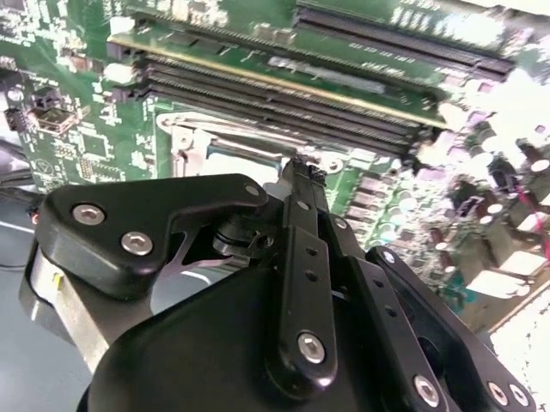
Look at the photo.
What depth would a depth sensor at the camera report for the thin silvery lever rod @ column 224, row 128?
18.0 cm
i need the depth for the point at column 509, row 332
18.4 cm
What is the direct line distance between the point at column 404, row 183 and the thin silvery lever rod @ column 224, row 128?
10.1 cm
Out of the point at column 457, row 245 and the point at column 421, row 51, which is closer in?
the point at column 421, row 51
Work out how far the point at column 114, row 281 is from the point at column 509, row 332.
20.6 cm
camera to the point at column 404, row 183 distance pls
18.5 cm
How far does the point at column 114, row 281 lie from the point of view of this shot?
6.7 cm
